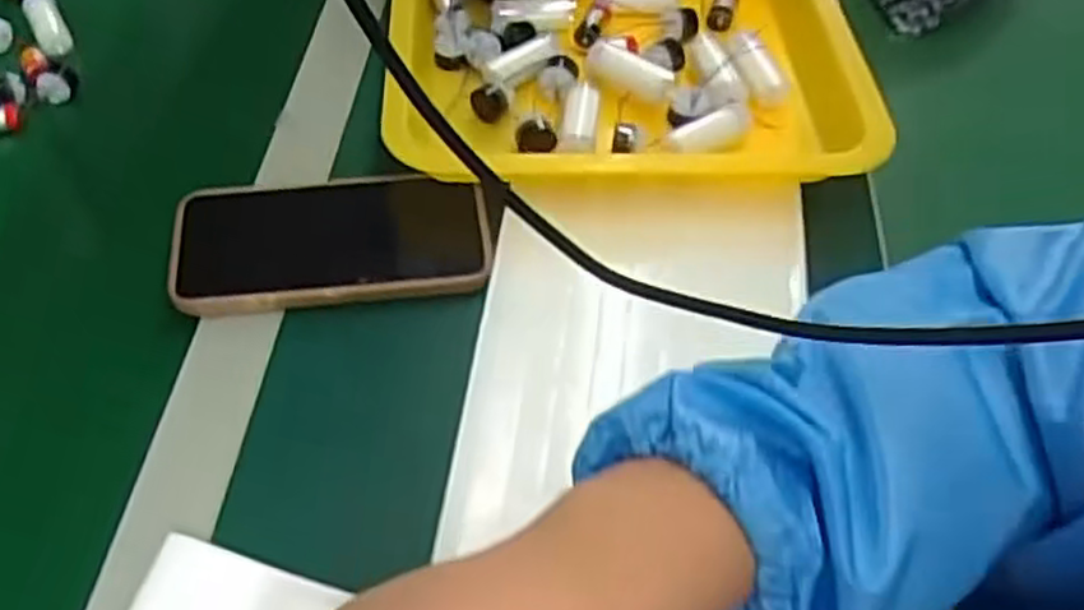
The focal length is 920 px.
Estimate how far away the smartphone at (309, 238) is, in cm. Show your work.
Edge pixels: (168, 260), (492, 234)
Actual size across the view ≈ 17.0 cm
Apparent size = sqrt((492 - 168)^2 + (260 - 234)^2) = 325 px
Depth = focal length * actual size / apparent size = 920 * 17.0 / 325 = 48.1 cm
